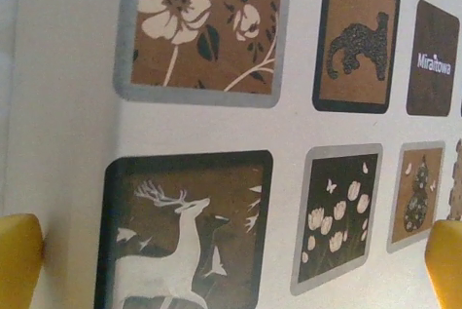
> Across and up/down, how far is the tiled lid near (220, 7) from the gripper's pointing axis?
0.3 cm left and 5.5 cm up.
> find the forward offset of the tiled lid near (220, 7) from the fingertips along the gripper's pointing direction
0.7 cm forward.
